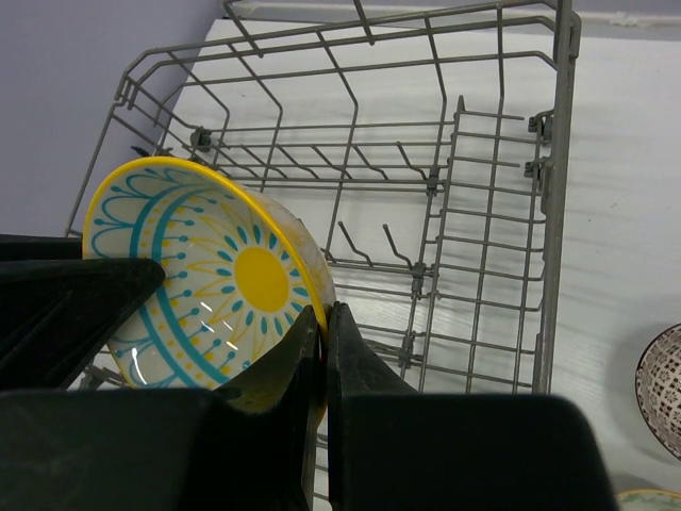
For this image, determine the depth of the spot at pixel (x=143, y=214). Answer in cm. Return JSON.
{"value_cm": 17.6}
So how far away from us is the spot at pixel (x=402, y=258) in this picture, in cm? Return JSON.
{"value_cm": 42.7}
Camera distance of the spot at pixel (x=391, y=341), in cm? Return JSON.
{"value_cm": 43.5}
